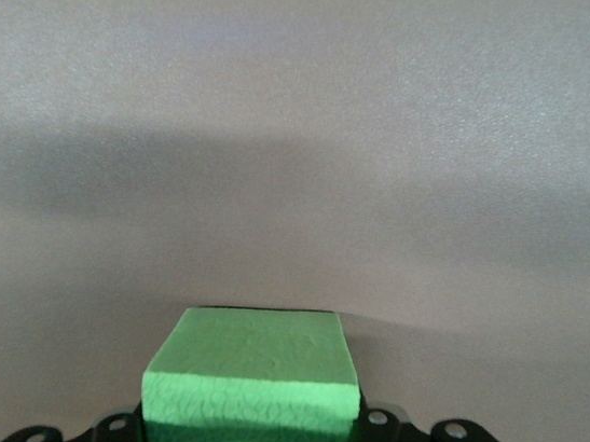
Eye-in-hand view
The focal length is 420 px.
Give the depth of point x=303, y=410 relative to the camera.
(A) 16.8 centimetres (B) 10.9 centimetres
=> B
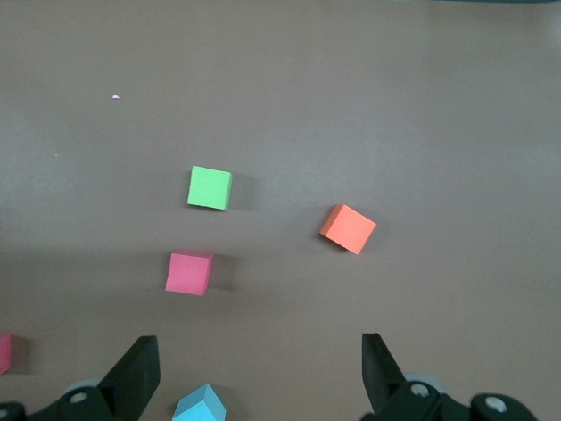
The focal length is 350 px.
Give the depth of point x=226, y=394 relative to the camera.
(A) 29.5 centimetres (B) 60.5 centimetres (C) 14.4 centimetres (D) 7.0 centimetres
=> B
